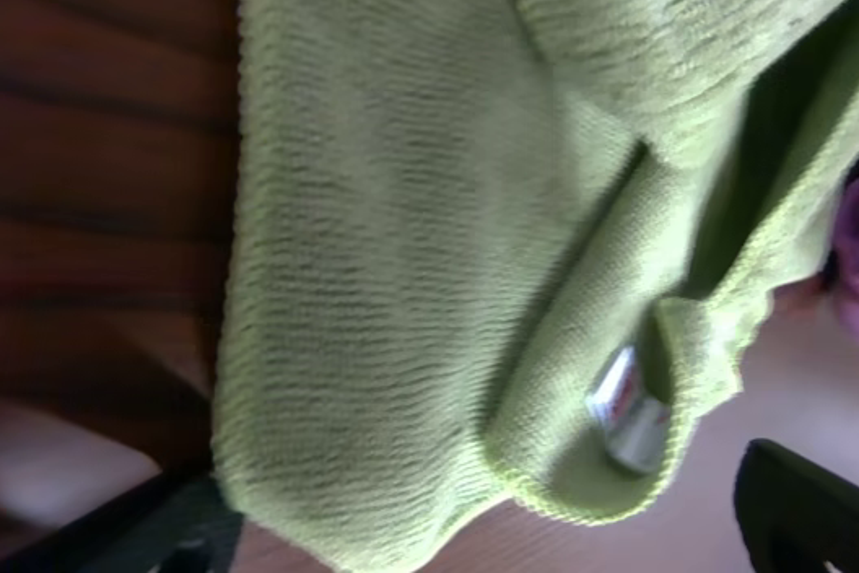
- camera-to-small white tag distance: 14.9 cm.
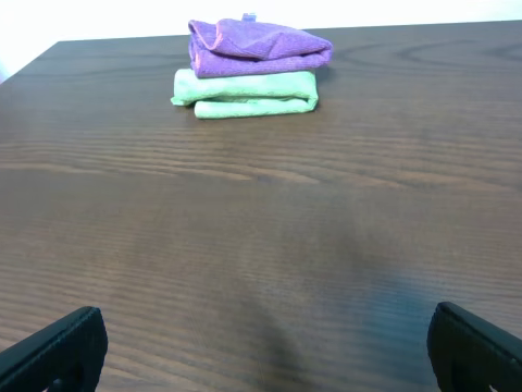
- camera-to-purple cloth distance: 36.6 cm.
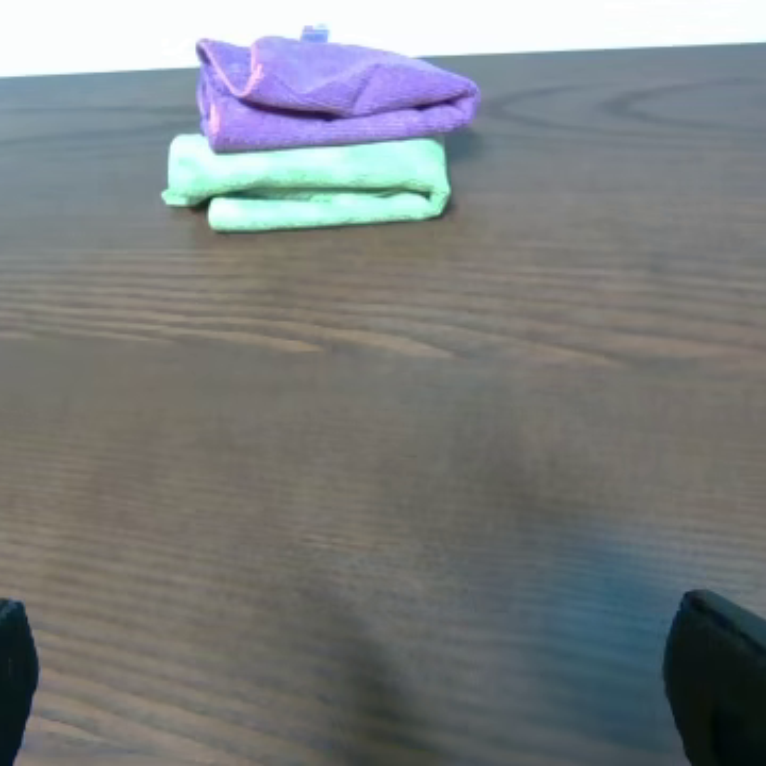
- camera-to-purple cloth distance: 36.6 cm.
